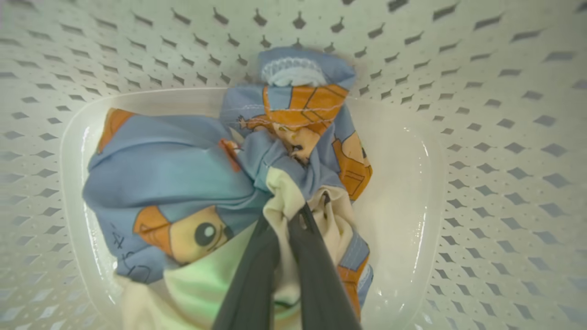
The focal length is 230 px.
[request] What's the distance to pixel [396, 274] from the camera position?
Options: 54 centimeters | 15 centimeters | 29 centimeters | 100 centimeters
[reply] 15 centimeters
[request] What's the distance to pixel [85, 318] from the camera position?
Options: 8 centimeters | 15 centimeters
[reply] 15 centimeters
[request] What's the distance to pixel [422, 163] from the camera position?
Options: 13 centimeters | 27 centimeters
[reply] 13 centimeters
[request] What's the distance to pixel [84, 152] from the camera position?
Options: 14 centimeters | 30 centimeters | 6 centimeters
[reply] 14 centimeters
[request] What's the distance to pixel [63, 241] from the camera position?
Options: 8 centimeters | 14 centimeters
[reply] 14 centimeters
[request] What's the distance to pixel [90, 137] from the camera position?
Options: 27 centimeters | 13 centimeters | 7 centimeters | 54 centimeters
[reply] 13 centimeters
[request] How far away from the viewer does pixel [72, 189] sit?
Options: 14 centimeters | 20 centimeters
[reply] 14 centimeters
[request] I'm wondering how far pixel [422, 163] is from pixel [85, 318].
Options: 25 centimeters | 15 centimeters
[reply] 25 centimeters
